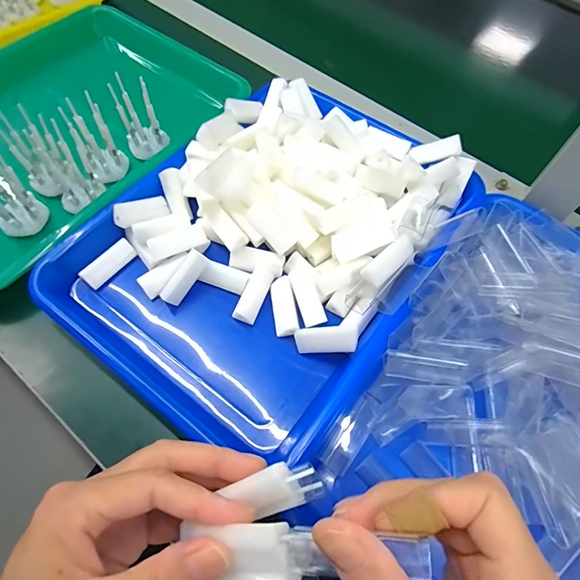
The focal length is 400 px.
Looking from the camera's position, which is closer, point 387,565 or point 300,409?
point 387,565

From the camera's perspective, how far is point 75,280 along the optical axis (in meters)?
0.327

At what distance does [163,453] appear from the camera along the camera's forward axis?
213 millimetres

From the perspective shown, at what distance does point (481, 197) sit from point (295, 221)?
17.4 centimetres

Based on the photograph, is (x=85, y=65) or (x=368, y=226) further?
(x=85, y=65)

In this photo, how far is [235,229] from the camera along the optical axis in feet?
1.133

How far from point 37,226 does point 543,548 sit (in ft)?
1.478

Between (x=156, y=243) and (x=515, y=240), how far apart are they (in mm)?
289

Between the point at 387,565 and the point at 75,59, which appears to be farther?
the point at 75,59

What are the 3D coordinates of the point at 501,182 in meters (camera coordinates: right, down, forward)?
(0.211, -0.107, 0.402)

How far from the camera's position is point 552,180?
0.347 metres

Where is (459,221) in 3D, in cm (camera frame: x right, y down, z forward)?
(14.3, -5.7, 33.9)

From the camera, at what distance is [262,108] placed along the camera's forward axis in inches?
15.82

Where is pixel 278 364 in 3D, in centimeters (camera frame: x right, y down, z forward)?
(-0.9, 5.7, 30.6)

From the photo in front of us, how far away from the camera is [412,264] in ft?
1.065

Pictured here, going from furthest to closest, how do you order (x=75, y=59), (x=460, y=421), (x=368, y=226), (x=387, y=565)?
(x=75, y=59)
(x=368, y=226)
(x=460, y=421)
(x=387, y=565)

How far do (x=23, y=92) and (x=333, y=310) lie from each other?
0.443 m

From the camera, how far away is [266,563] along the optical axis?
0.586ft

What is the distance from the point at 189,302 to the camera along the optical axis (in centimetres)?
33.4

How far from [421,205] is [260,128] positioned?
160mm

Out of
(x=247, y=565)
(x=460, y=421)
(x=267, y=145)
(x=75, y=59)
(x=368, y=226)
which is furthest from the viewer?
(x=75, y=59)

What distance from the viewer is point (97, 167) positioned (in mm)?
380

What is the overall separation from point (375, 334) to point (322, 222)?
9.7 cm
